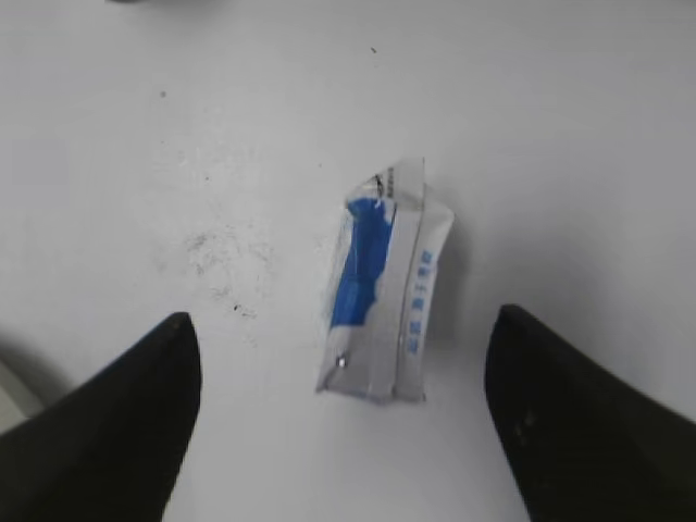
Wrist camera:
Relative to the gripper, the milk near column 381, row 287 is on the right.
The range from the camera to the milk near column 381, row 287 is 16.6 cm.
